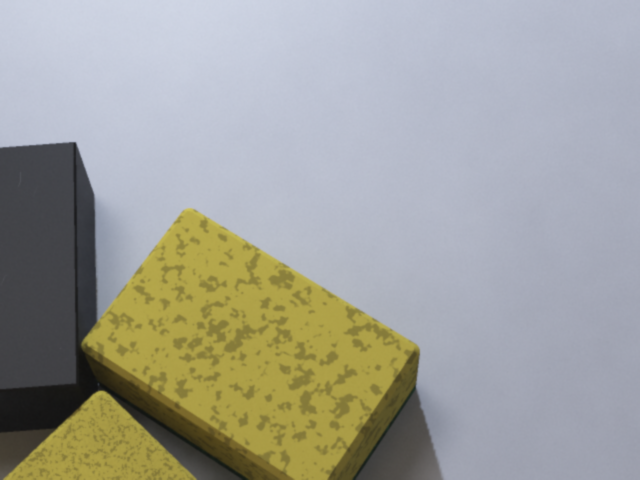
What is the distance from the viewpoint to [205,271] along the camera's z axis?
1.711 feet

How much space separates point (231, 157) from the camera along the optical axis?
0.582 meters

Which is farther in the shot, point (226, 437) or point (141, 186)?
point (141, 186)

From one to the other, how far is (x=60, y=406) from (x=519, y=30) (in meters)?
0.229

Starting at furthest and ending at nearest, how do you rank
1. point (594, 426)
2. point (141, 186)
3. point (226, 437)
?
1. point (141, 186)
2. point (594, 426)
3. point (226, 437)

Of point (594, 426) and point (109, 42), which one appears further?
point (109, 42)

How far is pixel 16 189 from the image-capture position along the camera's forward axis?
530 mm

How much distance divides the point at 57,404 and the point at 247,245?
82mm

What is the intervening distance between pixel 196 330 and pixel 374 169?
0.348 ft

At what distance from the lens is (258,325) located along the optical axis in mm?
513

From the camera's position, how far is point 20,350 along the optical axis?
0.506m

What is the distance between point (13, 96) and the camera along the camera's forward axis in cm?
59.5

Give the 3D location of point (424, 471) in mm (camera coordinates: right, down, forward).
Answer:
(36, 79, 532)

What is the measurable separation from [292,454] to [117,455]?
0.056 metres

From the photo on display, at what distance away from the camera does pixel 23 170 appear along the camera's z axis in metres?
0.533

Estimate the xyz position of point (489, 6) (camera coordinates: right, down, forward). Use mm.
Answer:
(66, -91, 607)

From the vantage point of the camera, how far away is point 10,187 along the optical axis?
1.739 feet
